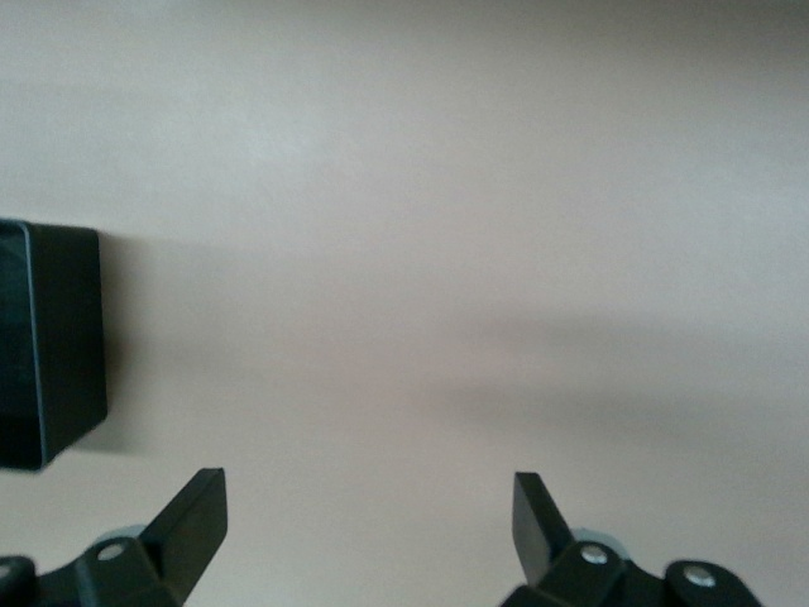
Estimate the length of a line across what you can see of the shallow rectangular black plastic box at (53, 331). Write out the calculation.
Actual span: about 22.4 cm
Edge pixels: (53, 226), (53, 457)
Span in pixels = 457 - 226 = 231 px
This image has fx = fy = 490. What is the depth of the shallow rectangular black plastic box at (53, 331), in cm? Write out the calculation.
Distance from the camera = focal length * actual span / span in pixels = 490 * 22.4 / 231 = 47.5 cm
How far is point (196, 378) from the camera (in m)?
0.548
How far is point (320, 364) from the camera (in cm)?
53.4
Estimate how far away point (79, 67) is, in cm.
50.1
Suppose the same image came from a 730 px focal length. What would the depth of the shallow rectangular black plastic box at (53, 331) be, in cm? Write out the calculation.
Distance from the camera = focal length * actual span / span in pixels = 730 * 22.4 / 231 = 70.8 cm
